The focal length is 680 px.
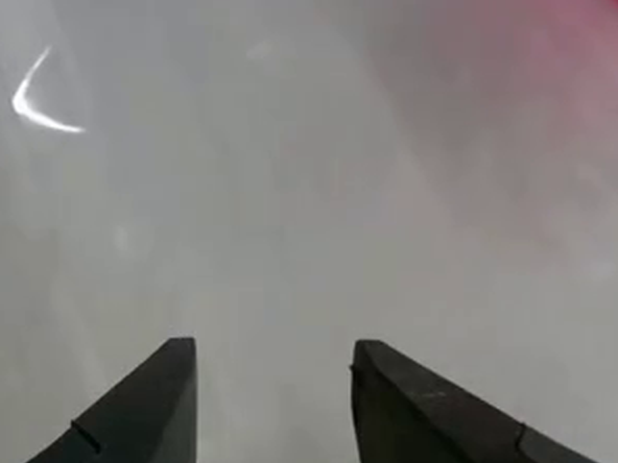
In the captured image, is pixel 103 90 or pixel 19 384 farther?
pixel 103 90

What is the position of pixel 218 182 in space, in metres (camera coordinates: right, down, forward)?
(-0.033, -0.017, 0.242)

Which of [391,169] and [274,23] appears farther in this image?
[274,23]

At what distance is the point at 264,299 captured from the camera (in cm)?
22.6

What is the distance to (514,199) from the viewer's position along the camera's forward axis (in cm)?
24.3

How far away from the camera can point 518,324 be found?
226 mm

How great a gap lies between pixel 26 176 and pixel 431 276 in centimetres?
14.8

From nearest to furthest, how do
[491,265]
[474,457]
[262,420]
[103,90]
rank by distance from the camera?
[474,457], [262,420], [491,265], [103,90]

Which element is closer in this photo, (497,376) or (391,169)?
(497,376)

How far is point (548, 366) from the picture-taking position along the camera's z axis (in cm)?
22.2

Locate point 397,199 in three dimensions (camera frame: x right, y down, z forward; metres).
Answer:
(0.030, -0.011, 0.242)

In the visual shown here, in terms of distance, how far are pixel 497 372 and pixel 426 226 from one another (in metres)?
0.053

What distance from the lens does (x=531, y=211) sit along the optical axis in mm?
242

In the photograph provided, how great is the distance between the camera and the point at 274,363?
0.218 meters

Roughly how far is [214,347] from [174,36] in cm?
12.5

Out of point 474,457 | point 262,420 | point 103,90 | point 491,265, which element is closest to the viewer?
point 474,457

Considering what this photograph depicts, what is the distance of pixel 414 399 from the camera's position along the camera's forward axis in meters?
0.085

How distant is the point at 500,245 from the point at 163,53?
14.2 centimetres

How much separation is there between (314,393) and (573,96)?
0.142 m

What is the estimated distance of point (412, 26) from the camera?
0.884 ft

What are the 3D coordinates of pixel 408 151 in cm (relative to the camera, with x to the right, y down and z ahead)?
(3.4, -2.8, 24.9)

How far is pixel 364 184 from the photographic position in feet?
0.799

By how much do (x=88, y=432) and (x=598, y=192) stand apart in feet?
0.706
